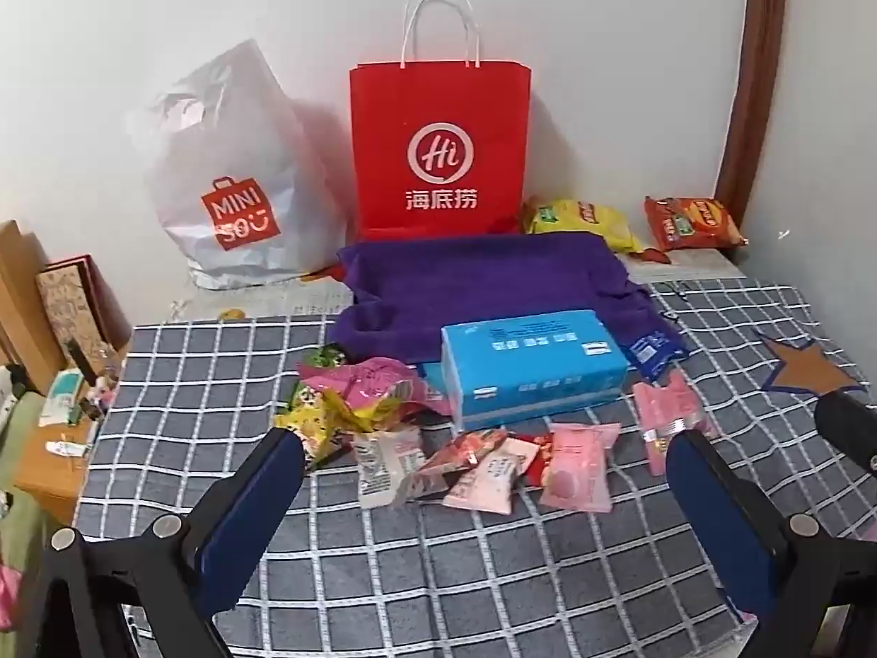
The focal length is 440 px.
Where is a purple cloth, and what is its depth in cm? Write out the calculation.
Pixel: (413, 287)
Edges: (353, 304), (641, 289)
Apparent size = sqrt((641 - 353)^2 + (304 - 289)^2) = 288 px
Real size: about 33.8 cm
Distance from the camera = focal length * real size / apparent size = 440 * 33.8 / 288 = 51.6 cm
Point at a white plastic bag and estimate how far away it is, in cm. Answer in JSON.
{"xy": [232, 169], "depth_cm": 43.7}
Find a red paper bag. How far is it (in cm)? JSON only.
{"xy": [436, 131], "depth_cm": 52.1}
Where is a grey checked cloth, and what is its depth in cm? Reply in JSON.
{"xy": [413, 620], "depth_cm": 23.2}
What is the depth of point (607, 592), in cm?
25.3
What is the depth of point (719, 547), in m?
0.073
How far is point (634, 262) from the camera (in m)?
0.646
